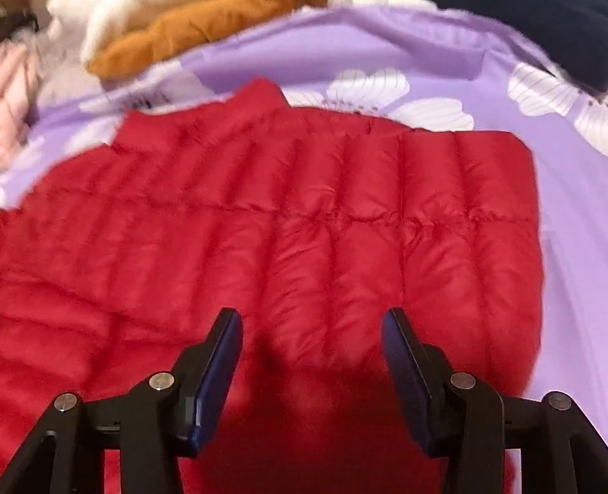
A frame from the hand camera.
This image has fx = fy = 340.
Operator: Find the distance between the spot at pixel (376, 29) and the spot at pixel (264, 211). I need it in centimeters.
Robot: 25.6 cm
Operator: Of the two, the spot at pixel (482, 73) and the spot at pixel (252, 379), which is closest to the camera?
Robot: the spot at pixel (252, 379)
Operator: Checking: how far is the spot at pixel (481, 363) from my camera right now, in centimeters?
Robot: 11.7 cm
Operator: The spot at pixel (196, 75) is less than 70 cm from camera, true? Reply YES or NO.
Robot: YES
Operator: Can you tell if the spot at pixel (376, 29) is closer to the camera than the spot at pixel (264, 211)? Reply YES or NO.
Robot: NO
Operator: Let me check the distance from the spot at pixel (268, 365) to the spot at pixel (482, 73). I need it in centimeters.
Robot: 36.0 cm
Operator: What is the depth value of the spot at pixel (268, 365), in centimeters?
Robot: 14.3 cm
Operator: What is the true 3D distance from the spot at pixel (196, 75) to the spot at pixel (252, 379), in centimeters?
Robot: 35.6 cm
